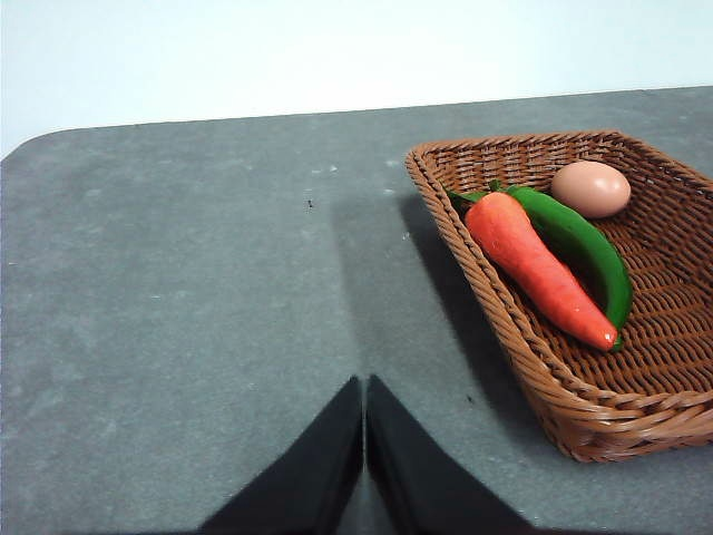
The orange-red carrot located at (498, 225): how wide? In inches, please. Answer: I'd put it at 1.1 in.
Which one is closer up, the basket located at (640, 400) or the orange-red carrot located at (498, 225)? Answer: The basket, by the look of it.
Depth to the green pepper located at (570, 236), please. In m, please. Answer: Somewhere near 0.343 m.
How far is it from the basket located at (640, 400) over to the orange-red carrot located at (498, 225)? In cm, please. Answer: ~16.9 cm
